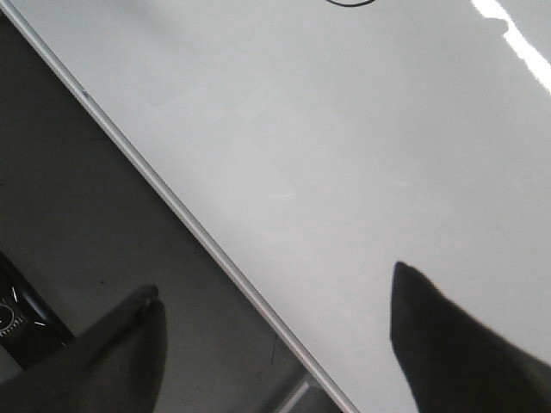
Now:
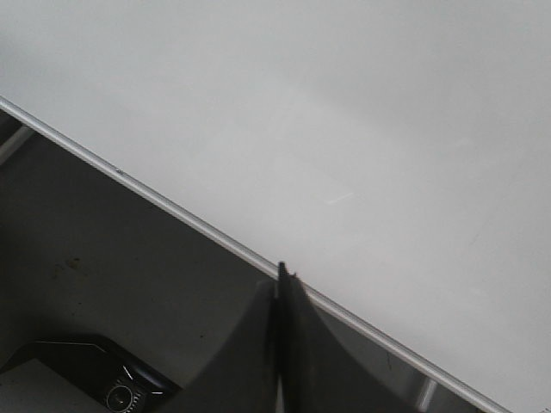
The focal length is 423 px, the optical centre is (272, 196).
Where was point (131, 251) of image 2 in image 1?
[57, 176]
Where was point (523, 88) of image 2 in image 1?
[475, 153]
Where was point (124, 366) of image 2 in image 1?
[12, 287]
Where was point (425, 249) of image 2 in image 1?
[348, 262]
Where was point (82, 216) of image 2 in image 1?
[16, 123]
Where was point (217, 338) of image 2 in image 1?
[117, 288]
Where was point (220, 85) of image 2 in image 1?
[218, 50]
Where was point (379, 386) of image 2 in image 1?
on the gripper
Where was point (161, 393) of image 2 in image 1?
[43, 325]
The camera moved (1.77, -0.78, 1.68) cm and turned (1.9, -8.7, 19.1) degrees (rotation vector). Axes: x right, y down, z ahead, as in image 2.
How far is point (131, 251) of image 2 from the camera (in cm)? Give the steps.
Same point in image 1: (57, 176)
Lens distortion: small
Without the rotation = (57, 176) rotated by (-1.9, 8.7, -19.1) degrees = (138, 248)
Shift in x = 138 - 131 = 7 px, too small to triangulate
Depth by eye ≈ 115.0 cm
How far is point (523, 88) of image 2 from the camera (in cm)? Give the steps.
Same point in image 1: (475, 153)
Lens distortion: small
Without the rotation = (475, 153) rotated by (-1.9, 8.7, -19.1) degrees = (532, 83)
Shift in x = 532 - 523 = 9 px, too small to triangulate
Depth by eye ≈ 29.2 cm
